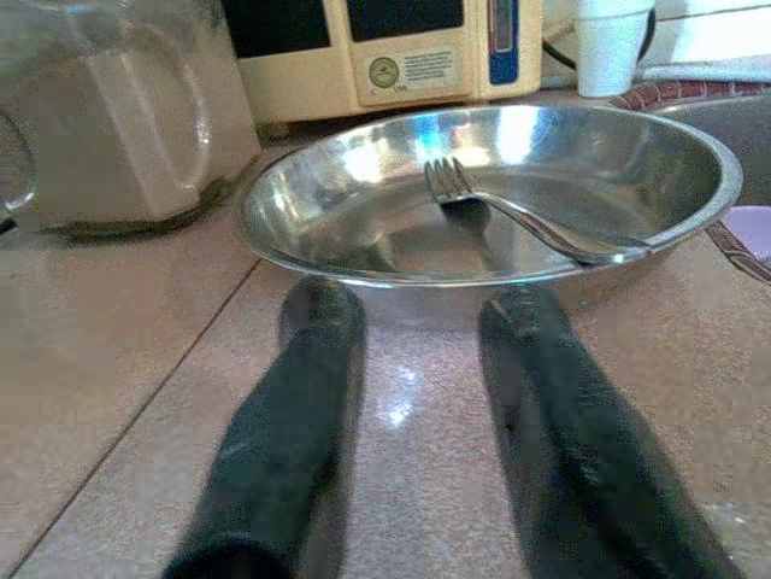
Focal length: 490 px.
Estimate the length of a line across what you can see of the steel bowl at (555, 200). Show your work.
Actual size ≈ 16.6 cm
Edges: (255, 249), (740, 170)
Size in pixels = √((740 - 255)² + (249 - 170)²) = 491 px
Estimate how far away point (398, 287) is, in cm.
13.8
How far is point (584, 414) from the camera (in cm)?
6.1
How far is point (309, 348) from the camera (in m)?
0.075
